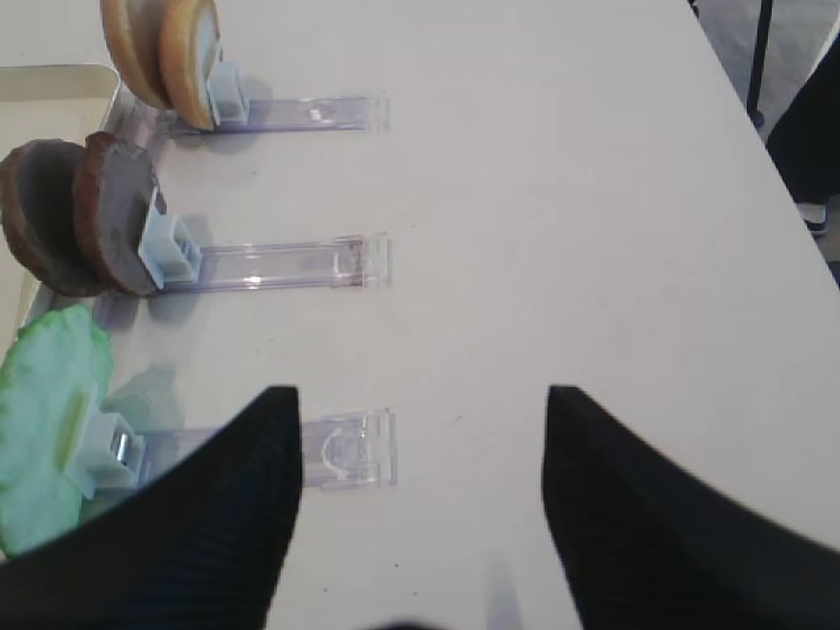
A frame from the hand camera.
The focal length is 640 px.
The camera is 32 cm above the tabletop.
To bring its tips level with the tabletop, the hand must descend 20 cm.
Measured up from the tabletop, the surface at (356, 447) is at 0 cm.
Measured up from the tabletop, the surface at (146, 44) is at 8 cm.
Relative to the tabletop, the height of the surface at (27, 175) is 9 cm.
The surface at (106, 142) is 10 cm above the tabletop.
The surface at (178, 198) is 0 cm above the tabletop.
